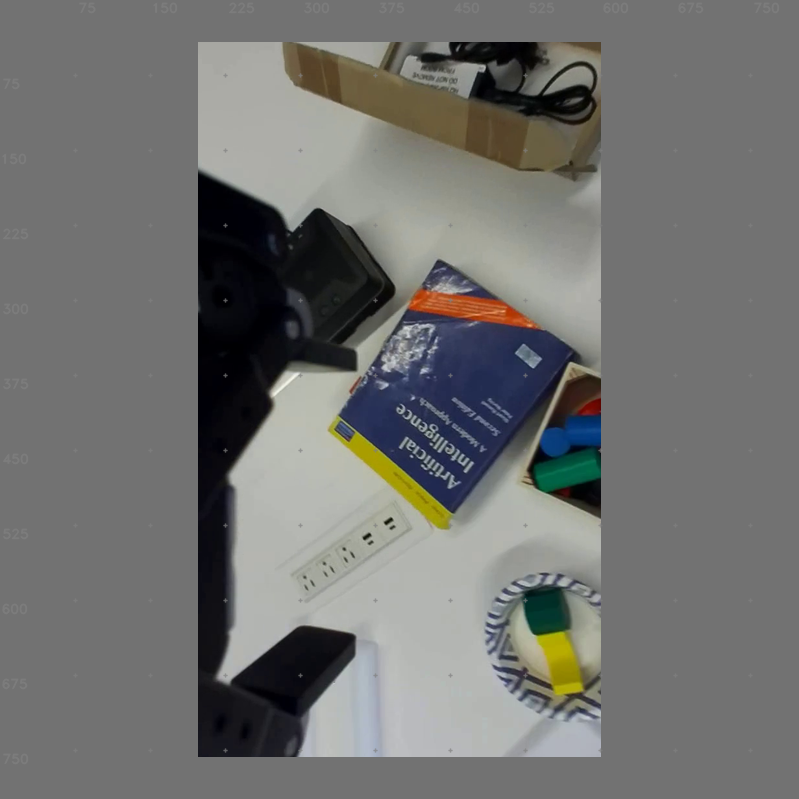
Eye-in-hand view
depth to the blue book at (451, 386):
53.0 cm
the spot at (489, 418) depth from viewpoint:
51.5 cm
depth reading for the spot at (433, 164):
57.8 cm
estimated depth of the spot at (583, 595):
48.2 cm
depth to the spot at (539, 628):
49.7 cm
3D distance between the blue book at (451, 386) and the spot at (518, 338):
8.8 cm
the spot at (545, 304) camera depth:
52.7 cm
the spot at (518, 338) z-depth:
50.5 cm
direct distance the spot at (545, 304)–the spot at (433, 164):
22.0 cm
